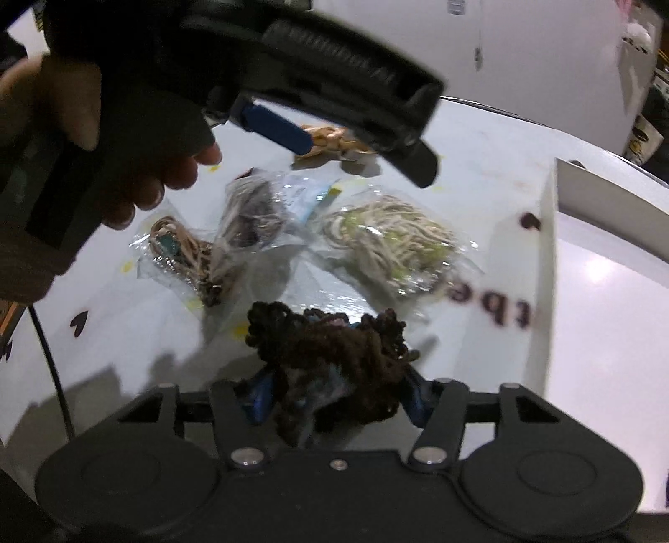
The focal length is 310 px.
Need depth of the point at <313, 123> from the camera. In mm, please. about 369 millimetres
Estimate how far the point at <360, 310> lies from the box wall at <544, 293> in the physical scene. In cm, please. about 13.3 centimetres
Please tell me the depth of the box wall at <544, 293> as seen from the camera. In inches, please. about 7.3 inches
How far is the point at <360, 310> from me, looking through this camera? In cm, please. about 21.0 centimetres
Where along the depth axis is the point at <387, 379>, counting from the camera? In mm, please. about 121 millimetres
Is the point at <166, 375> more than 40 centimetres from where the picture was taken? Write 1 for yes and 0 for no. 0
